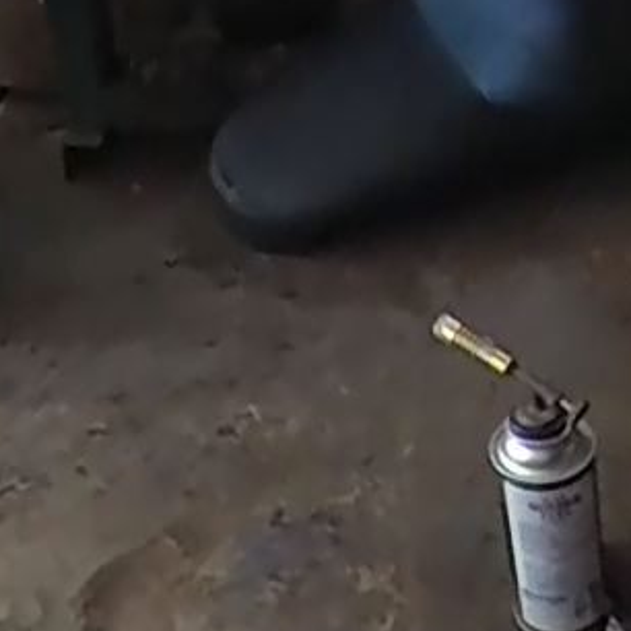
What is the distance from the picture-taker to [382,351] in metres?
1.174

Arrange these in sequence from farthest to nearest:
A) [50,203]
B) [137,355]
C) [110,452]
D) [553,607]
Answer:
[50,203]
[137,355]
[110,452]
[553,607]

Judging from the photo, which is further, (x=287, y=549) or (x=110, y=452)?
(x=110, y=452)

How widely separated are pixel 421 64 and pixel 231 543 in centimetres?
60.6

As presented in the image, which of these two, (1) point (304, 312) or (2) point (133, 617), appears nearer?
(2) point (133, 617)

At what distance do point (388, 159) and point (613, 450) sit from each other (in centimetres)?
48.5

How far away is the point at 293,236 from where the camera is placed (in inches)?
53.17

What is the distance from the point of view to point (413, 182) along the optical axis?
1.383 metres

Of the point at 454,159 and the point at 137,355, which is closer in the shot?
the point at 137,355

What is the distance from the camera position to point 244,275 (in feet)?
4.295

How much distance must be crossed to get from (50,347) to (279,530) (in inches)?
13.90

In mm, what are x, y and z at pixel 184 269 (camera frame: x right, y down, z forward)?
(-141, -50, 1349)

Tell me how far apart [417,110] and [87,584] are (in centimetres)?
65.0

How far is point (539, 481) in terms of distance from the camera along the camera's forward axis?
2.589ft

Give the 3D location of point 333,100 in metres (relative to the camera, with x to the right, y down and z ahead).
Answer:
(0.020, -0.247, 1.420)

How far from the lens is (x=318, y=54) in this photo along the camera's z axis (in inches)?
56.95

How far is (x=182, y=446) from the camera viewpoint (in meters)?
1.111

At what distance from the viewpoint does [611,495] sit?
39.00 inches

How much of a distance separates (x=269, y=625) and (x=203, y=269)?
1.658 feet

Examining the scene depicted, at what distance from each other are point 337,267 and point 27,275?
31.7 centimetres

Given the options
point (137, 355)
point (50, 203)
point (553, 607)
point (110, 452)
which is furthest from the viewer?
point (50, 203)

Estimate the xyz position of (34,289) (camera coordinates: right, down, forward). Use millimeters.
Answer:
(-279, -26, 1248)

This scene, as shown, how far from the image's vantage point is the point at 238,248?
53.07 inches
